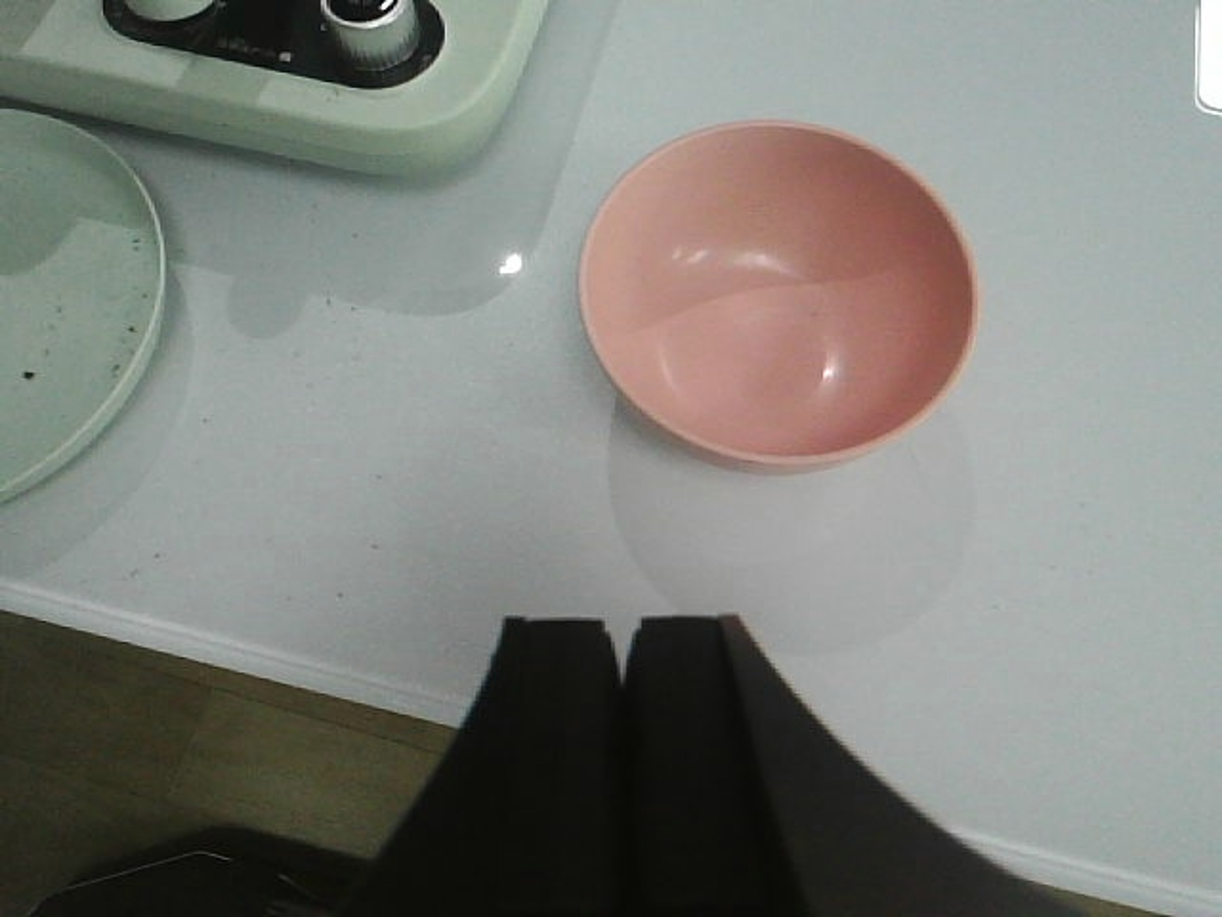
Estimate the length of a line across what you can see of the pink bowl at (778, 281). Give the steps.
Real size ≈ 13.2 cm
Edge pixels: (581, 295), (974, 295)
Size in pixels = 974 - 581 = 393 px
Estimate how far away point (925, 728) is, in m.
0.32
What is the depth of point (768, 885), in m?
0.07
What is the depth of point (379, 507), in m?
0.35
